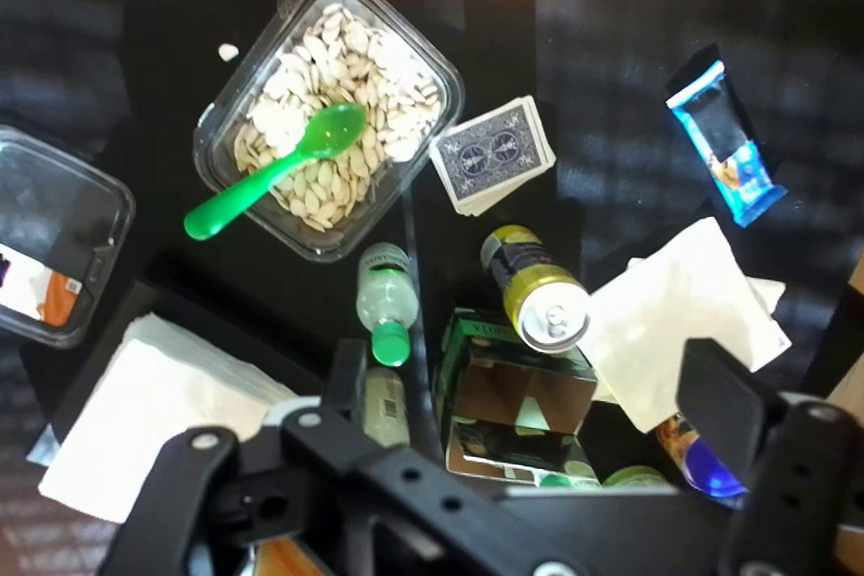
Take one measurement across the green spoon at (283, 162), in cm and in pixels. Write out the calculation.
Physical size ≈ 16.0 cm
Edge pixels: (184, 227), (365, 109)
Apparent size = sqrt((365 - 184)^2 + (227 - 109)^2) = 216 px
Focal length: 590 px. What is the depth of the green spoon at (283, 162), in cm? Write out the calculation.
Depth = focal length * physical size / apparent size = 590 * 16.0 / 216 = 43.7 cm
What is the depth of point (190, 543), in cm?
8.3
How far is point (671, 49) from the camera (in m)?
0.498
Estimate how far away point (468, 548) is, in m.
0.074
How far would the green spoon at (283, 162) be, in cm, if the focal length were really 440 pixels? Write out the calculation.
Depth = focal length * physical size / apparent size = 440 * 16.0 / 216 = 32.6 cm
